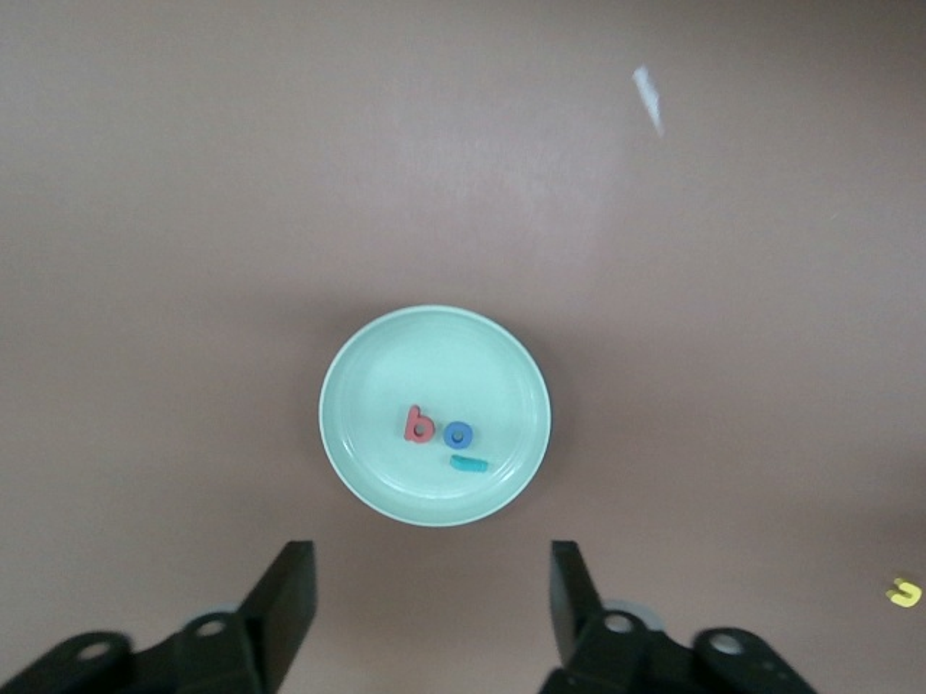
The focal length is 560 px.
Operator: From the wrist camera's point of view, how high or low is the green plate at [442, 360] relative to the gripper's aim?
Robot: The green plate is 2.7 cm up.
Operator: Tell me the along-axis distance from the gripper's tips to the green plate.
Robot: Approx. 33.0 cm.
